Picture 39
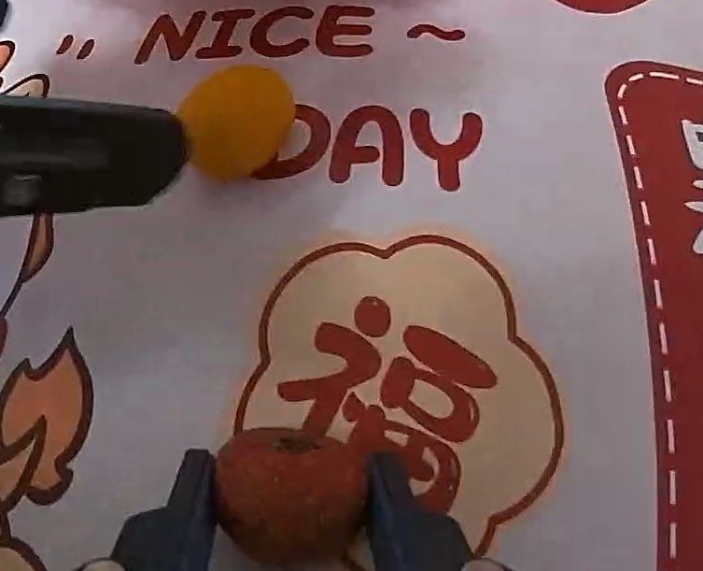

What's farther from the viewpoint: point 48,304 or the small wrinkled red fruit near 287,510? Point 48,304
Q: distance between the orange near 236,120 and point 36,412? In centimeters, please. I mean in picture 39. 9.8 cm
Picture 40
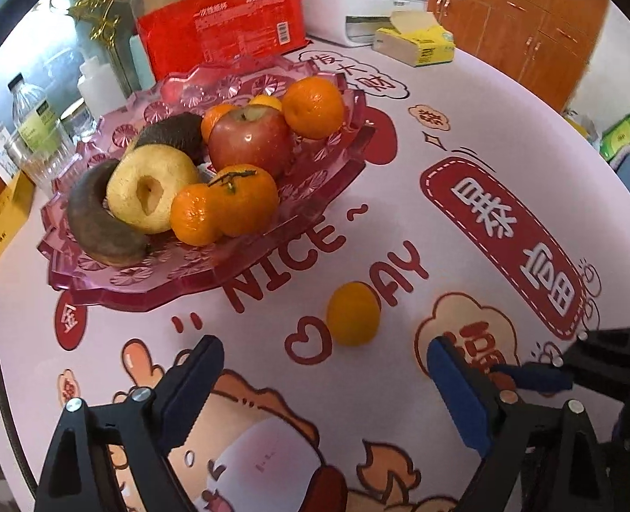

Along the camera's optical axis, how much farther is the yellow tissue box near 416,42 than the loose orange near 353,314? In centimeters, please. 17.5 cm
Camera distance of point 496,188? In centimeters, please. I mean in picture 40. 22.2 cm
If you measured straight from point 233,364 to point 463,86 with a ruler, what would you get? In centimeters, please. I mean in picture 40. 49.4 cm
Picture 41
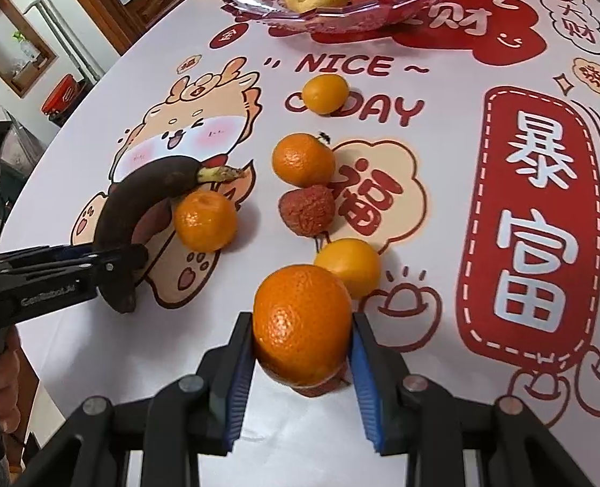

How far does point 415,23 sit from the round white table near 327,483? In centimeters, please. 39.1 cm
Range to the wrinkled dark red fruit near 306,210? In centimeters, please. 18.1 cm
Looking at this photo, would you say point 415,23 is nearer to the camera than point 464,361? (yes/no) No
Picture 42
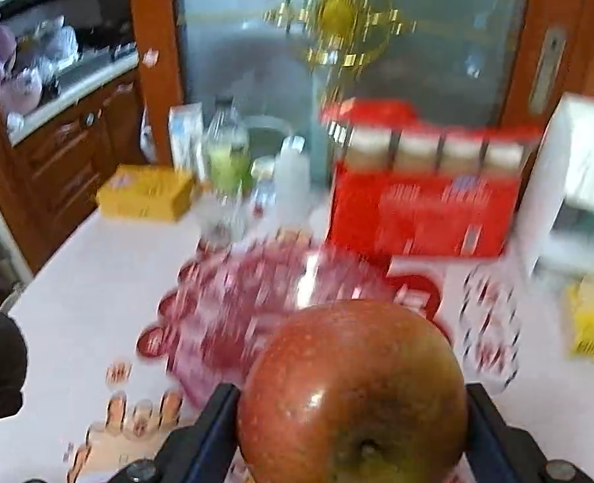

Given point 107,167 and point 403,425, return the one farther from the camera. Point 107,167
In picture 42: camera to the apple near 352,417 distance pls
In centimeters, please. 8.3 cm
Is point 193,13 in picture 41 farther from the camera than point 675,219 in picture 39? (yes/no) Yes
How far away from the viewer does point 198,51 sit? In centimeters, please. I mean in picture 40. 26.1 cm
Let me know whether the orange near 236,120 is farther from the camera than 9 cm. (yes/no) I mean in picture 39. Yes
